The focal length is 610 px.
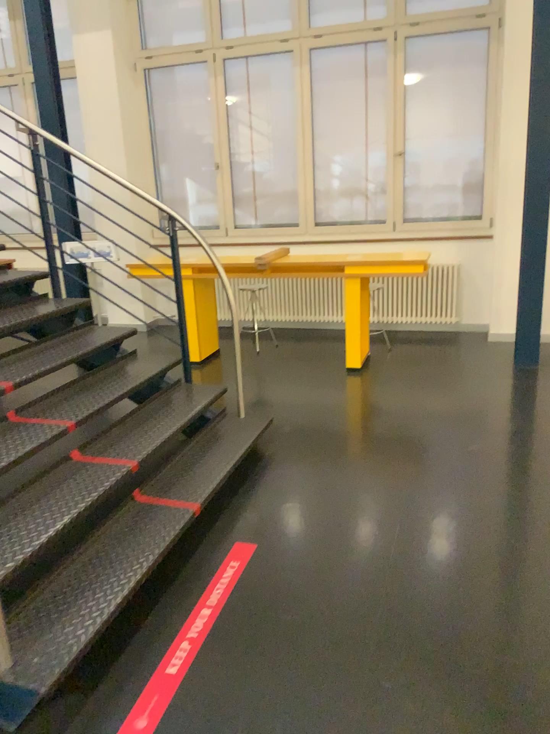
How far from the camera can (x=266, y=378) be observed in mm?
4688

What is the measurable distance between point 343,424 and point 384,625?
1.82 m

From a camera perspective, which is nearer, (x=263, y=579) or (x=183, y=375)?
(x=263, y=579)

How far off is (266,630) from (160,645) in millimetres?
360

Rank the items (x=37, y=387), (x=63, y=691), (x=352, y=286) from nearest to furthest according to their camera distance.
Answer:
(x=63, y=691) → (x=37, y=387) → (x=352, y=286)

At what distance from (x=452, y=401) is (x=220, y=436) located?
1671 mm

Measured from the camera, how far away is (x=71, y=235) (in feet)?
12.7

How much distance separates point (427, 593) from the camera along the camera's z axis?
7.29 feet

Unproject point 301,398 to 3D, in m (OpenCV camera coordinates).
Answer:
(0.19, 0.28, 4.27)

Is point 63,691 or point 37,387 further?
point 37,387

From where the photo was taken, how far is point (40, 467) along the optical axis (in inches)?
97.3

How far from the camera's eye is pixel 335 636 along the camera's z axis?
204 centimetres

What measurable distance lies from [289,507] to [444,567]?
2.60 feet

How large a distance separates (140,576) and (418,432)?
79.3 inches

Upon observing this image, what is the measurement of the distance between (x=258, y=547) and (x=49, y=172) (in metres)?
2.63

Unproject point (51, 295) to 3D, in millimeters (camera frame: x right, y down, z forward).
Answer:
(-1368, -391, 3742)

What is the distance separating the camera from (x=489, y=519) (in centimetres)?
267

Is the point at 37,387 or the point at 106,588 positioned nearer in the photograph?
the point at 106,588

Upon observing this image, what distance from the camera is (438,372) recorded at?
15.4ft

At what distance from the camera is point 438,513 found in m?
2.75

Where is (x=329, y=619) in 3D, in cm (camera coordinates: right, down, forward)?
(19, 91, 212)

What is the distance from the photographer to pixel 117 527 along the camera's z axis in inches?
97.3

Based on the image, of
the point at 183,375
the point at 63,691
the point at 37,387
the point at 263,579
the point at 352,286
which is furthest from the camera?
the point at 352,286
